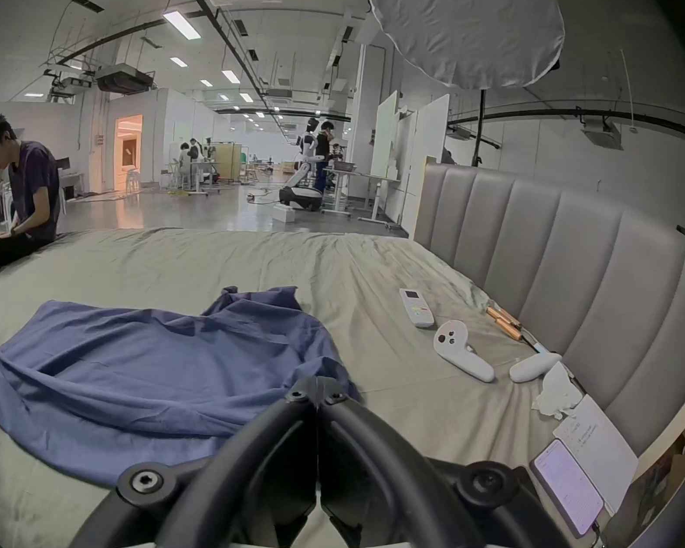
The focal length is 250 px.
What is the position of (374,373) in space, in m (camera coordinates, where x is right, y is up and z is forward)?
(0.048, -0.145, 0.340)

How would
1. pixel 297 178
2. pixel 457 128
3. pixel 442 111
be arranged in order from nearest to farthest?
pixel 442 111 → pixel 297 178 → pixel 457 128

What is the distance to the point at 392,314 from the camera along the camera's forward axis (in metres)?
0.495

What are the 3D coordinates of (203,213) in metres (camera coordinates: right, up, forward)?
(-2.102, 0.939, 3.305)

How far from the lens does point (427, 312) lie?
48.5 cm

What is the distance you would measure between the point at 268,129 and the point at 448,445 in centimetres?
755.2

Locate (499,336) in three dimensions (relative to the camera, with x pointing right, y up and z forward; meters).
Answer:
(0.344, -0.133, 0.463)

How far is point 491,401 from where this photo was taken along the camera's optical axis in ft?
0.990

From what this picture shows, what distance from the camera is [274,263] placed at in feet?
2.095

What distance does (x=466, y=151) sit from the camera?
7633mm

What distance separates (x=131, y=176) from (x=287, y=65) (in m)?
5.352

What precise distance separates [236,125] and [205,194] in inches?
111.34

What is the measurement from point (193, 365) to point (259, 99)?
780.9 centimetres

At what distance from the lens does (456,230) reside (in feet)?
2.478

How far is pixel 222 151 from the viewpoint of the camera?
18.395 ft

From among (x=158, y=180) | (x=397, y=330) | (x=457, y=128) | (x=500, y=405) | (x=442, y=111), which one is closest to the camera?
(x=500, y=405)

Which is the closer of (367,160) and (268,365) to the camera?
(268,365)

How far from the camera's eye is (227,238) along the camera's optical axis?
782mm

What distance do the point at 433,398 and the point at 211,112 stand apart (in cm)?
821.4

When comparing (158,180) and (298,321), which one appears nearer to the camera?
(298,321)

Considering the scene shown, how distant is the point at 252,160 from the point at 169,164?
2.271 m

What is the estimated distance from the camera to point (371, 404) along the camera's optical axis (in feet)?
0.945

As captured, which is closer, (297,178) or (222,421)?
(222,421)
